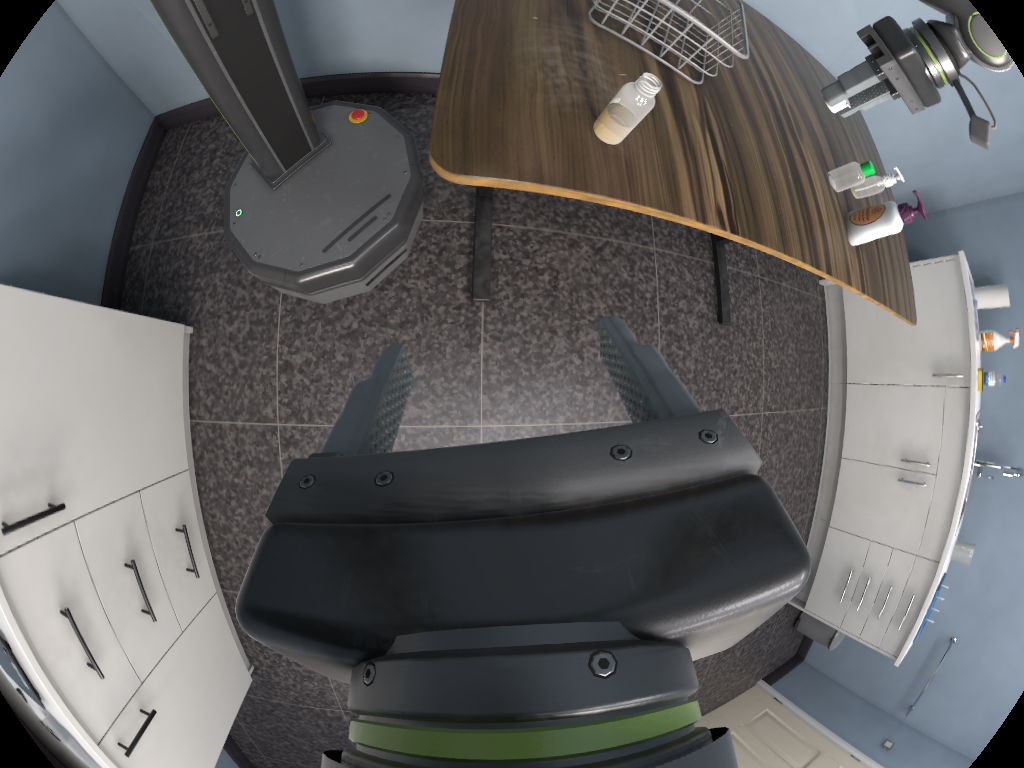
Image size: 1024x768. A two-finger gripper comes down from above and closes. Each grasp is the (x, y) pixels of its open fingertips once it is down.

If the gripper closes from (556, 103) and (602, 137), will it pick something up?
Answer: No

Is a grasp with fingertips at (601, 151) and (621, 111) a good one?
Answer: Yes

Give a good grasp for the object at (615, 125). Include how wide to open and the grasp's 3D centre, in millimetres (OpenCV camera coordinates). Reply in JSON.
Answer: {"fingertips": [[587, 112], [632, 146]], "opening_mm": 53, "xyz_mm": [92, -239, 270]}

